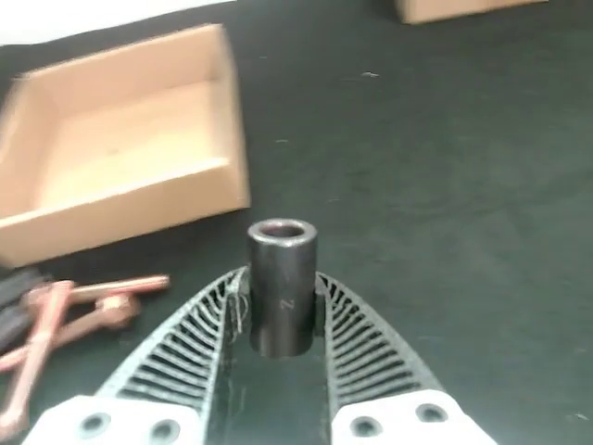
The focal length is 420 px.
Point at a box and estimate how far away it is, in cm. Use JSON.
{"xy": [119, 157], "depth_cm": 33.3}
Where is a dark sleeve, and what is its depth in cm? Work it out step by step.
Pixel: (283, 268)
Edge pixels: (282, 219), (282, 357)
Size in the image = 357 − 219 = 138 px
True size ≈ 4.0 cm
Depth = focal length × true size ÷ size in the image = 420 × 4.0 ÷ 138 = 12.2 cm
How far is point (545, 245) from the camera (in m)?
0.212
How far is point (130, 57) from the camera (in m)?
0.344
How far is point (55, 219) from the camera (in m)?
0.254
